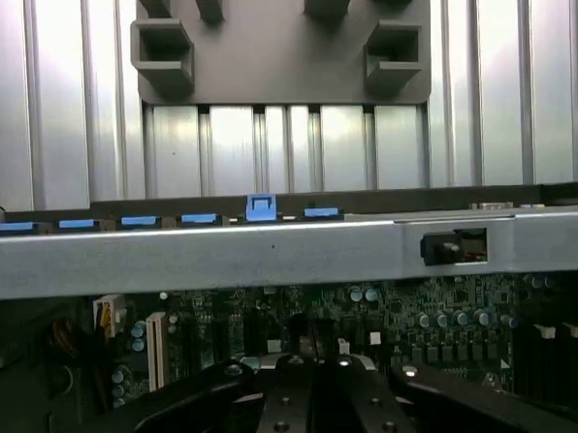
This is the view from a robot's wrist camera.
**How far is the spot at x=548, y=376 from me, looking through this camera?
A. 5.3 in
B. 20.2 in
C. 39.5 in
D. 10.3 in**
D.

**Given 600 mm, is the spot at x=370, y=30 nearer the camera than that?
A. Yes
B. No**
A.

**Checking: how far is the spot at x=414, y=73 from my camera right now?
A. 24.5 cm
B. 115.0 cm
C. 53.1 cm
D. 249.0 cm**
A.

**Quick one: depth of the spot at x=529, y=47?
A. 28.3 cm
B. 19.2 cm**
A.

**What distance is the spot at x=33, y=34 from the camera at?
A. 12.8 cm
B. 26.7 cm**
B.

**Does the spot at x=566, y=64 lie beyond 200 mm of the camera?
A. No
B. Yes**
B.

